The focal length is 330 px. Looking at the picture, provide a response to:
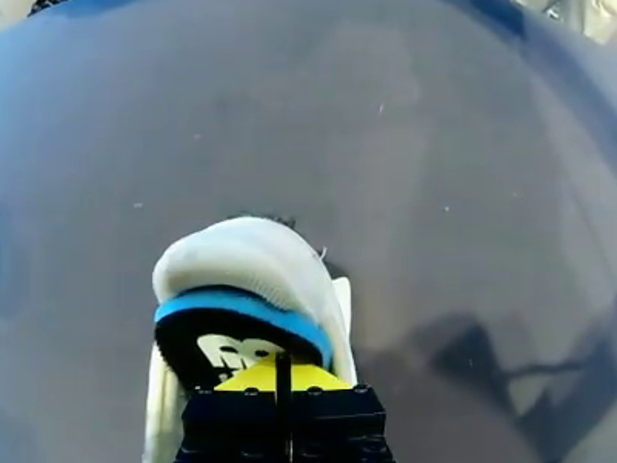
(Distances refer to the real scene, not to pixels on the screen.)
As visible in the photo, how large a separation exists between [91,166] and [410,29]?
296 mm

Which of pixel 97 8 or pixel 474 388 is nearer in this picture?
pixel 474 388

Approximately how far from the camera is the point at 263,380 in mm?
89

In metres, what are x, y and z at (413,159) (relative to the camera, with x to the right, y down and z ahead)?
(0.073, -0.049, 0.213)

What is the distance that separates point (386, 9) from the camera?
25.2 cm

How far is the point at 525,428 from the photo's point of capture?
167 millimetres

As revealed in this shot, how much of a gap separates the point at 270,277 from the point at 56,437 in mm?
244

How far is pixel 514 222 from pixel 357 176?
0.123 m

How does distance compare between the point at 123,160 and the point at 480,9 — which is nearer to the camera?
the point at 123,160

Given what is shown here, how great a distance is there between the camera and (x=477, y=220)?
8.01 inches

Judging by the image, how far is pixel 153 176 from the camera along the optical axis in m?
0.206

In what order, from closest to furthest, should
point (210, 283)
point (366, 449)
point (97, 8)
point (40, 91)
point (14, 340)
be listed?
point (366, 449)
point (210, 283)
point (14, 340)
point (40, 91)
point (97, 8)

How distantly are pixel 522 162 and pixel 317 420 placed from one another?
245 mm

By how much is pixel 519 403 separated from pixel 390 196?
0.179m

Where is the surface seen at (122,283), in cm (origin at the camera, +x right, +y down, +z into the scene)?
(-12.2, 3.5, 18.8)

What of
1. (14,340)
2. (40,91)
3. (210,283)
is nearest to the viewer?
(210,283)

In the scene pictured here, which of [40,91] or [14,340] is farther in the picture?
[40,91]

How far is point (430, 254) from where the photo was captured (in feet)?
0.647

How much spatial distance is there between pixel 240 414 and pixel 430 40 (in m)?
0.306

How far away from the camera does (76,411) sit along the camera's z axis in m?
0.163

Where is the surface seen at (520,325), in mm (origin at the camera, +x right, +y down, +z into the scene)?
(150, 65, 186)

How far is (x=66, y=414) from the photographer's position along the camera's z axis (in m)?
0.162

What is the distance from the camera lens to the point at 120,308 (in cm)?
18.4
